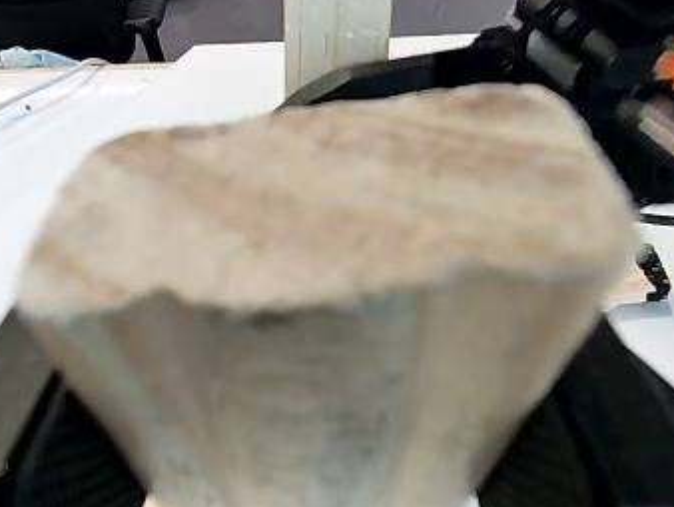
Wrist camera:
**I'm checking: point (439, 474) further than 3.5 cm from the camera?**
yes

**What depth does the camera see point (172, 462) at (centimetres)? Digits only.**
6.8

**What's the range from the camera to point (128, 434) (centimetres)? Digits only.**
6.6

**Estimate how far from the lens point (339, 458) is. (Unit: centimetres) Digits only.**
6.5

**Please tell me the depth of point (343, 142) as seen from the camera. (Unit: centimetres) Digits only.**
6.4

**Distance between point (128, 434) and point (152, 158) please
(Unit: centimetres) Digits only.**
3.0

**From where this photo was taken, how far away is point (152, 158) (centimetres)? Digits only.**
6.5

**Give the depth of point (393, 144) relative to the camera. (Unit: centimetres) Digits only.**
6.3

